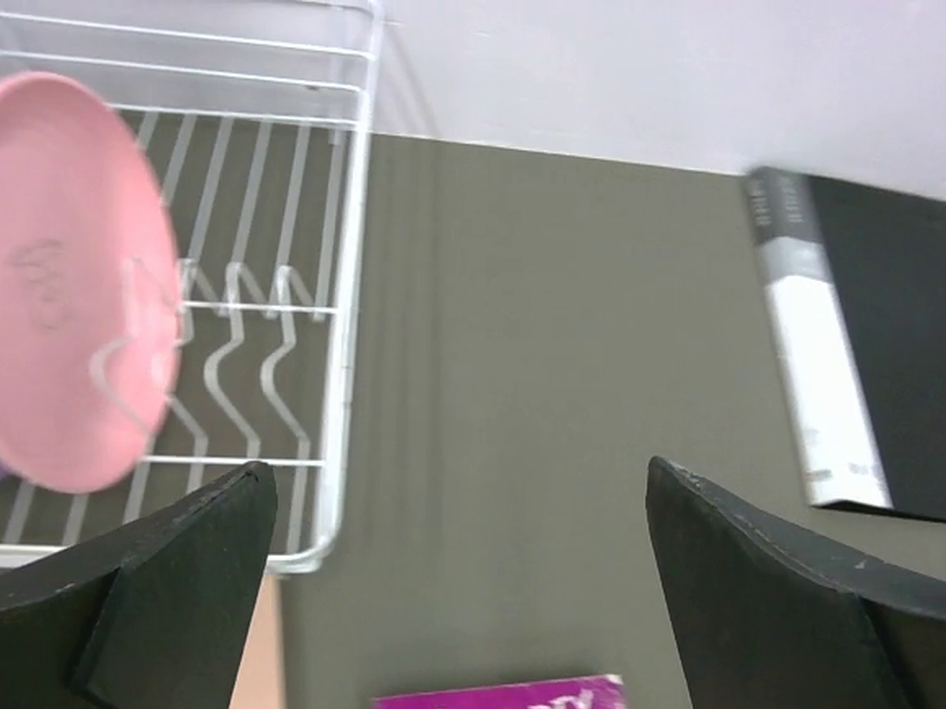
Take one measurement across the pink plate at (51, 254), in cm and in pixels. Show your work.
True span ≈ 18.4 cm
Opposite edges: (51, 75), (51, 487)
Span in the image = 487 − 75 = 412 px
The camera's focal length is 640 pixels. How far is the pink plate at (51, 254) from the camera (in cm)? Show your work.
Depth = focal length × true span / span in the image = 640 × 18.4 / 412 = 28.6 cm
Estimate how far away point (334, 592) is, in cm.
36.4
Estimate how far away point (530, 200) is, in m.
0.532
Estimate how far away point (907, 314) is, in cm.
51.1
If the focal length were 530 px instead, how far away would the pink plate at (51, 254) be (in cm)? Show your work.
Depth = focal length × true span / span in the image = 530 × 18.4 / 412 = 23.7 cm
